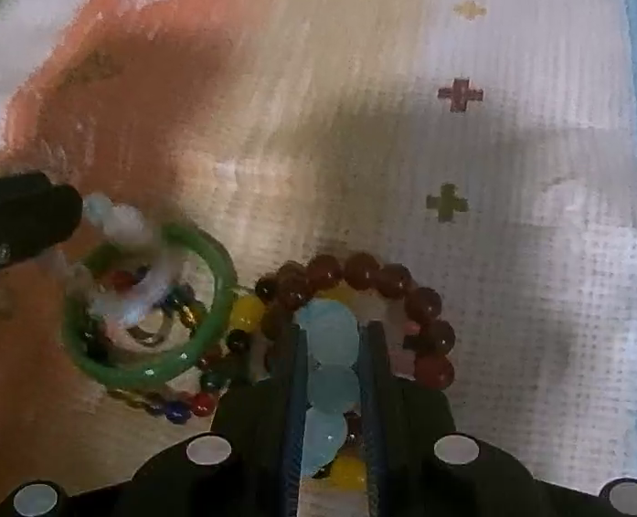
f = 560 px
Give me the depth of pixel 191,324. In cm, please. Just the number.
22
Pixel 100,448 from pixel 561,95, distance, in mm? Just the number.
247
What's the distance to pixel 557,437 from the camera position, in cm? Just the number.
18
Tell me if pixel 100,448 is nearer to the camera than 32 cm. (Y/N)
Y
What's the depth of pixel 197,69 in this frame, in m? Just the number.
0.27
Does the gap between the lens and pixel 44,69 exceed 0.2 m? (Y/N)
Y
